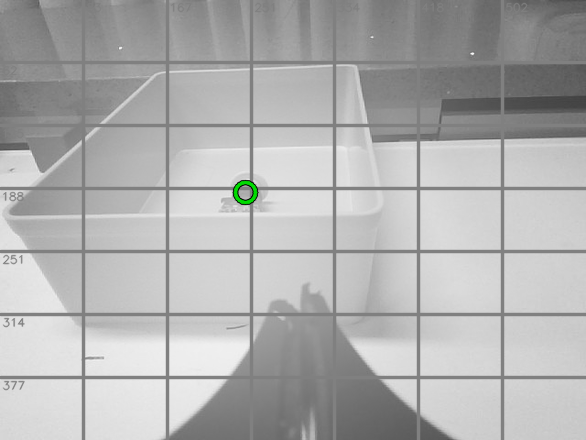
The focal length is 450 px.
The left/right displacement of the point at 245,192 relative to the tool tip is two inches to the left.
